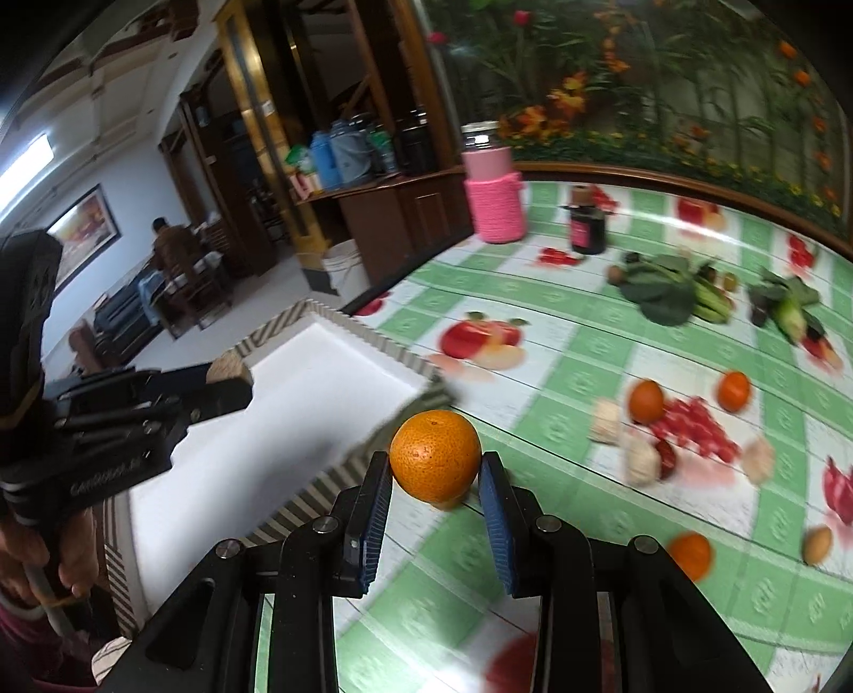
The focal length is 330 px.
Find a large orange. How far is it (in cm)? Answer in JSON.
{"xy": [435, 464], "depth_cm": 10.7}
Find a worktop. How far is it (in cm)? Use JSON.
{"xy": [560, 341], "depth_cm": 27.8}
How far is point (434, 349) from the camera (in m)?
0.310
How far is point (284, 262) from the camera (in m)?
3.322
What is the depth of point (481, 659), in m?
0.122
